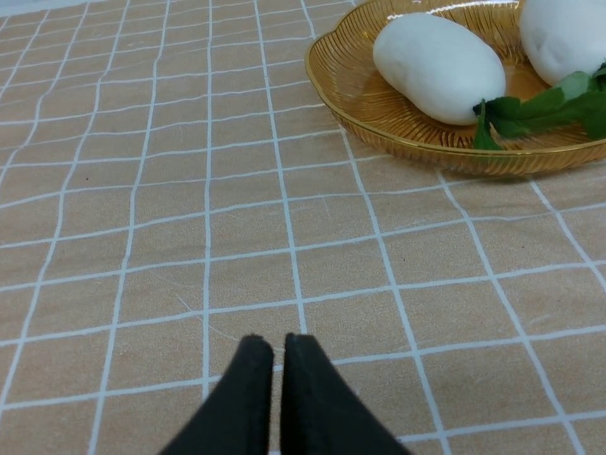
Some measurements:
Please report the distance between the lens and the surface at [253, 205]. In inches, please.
13.5
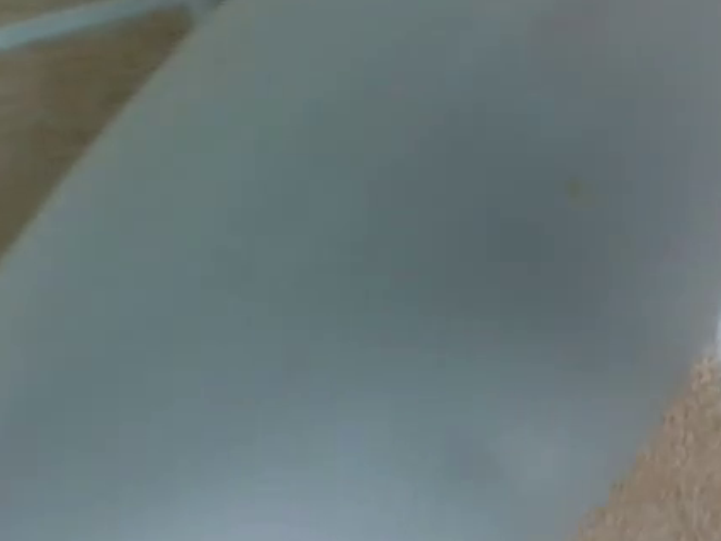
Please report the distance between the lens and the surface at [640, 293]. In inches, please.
5.7
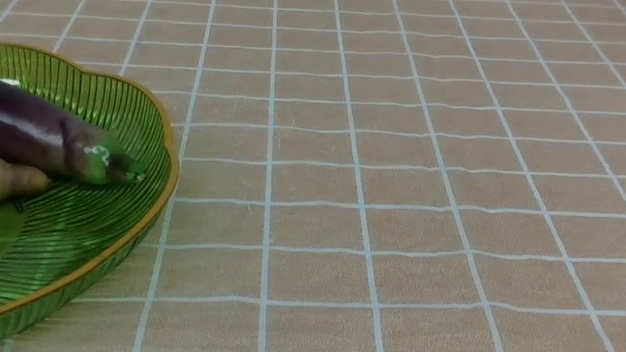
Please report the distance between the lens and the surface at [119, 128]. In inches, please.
16.8
